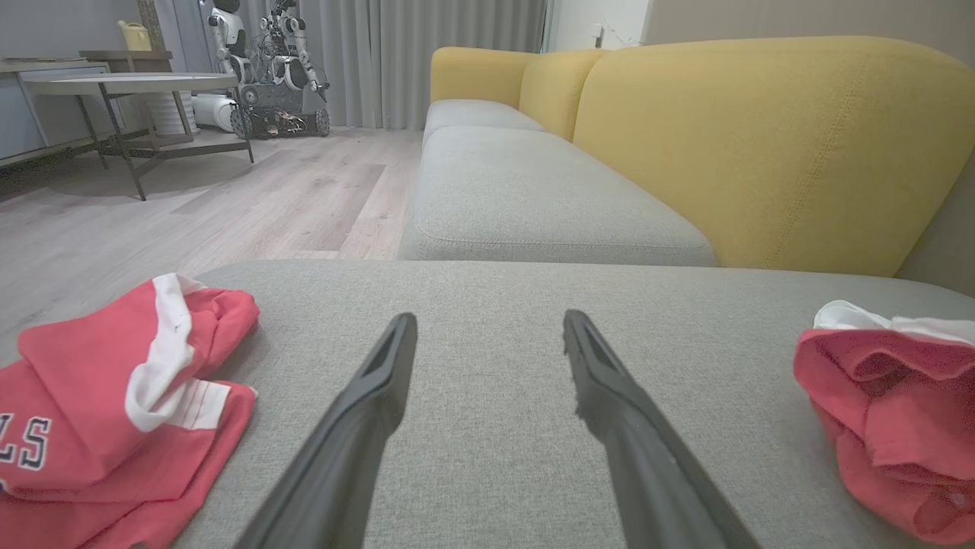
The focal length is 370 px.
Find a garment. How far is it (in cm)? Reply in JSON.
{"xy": [884, 412], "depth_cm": 18.4}
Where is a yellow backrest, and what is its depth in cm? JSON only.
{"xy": [761, 152], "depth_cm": 61.3}
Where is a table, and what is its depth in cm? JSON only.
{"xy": [129, 81], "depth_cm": 137.9}
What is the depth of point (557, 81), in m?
1.693
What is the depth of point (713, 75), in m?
0.744
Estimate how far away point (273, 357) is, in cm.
27.4
